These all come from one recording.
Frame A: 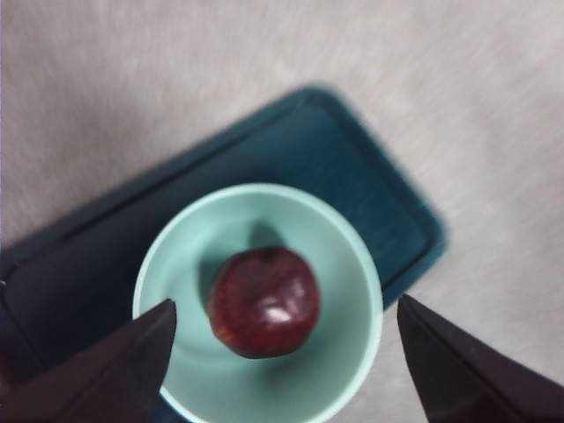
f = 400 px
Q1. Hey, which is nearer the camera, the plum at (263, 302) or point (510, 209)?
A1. The plum at (263, 302).

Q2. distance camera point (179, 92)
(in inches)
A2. 11.3 inches.

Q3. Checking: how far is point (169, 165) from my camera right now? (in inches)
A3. 10.5 inches.

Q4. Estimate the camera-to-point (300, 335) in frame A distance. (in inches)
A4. 8.3 inches.

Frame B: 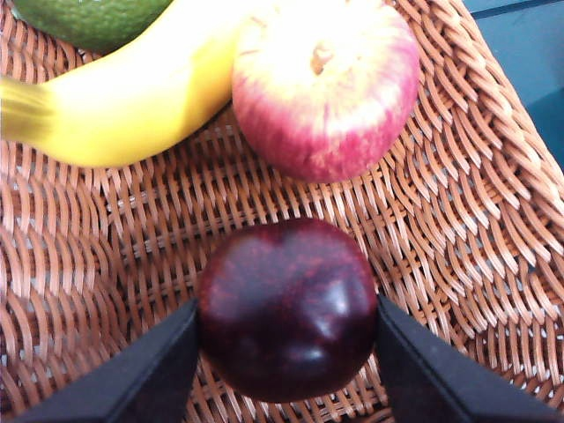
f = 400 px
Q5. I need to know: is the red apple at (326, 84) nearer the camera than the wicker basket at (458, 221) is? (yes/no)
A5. Yes.

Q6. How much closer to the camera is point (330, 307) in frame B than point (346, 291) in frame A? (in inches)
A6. 5.0 inches.

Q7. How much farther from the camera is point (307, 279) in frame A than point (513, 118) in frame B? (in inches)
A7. 3.0 inches.

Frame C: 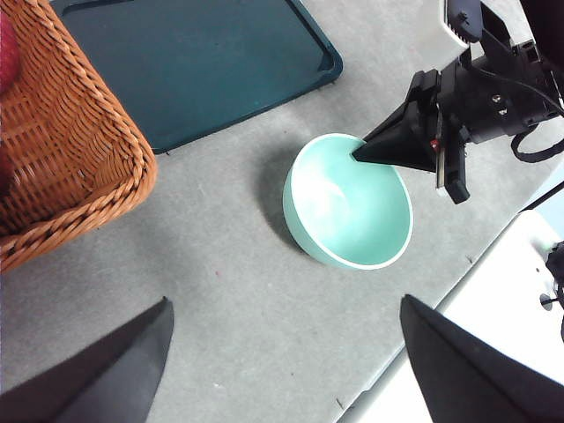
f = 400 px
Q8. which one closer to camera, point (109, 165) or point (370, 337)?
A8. Point (109, 165).

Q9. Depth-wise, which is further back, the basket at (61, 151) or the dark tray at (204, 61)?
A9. The dark tray.

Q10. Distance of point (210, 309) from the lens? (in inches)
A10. 12.1 inches.

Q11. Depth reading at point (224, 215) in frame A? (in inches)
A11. 9.2 inches.

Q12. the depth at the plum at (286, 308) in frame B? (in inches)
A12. 4.0 inches.

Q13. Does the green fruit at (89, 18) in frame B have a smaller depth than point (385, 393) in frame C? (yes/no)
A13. Yes.

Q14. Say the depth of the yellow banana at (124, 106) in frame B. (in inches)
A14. 5.4 inches.

